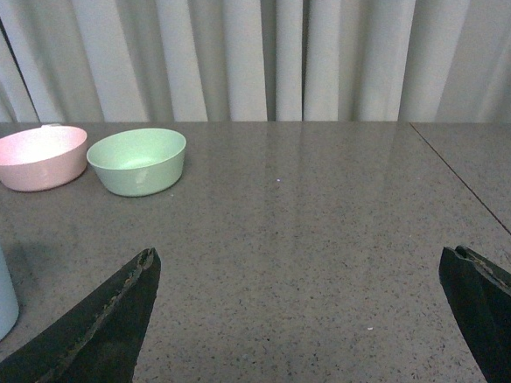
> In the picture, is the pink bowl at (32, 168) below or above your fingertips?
Above.
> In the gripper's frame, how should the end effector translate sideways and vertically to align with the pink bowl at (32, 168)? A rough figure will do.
28 centimetres left, 12 centimetres down.
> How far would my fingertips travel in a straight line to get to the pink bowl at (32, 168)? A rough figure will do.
~41 centimetres.
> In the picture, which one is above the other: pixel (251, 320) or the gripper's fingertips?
The gripper's fingertips.
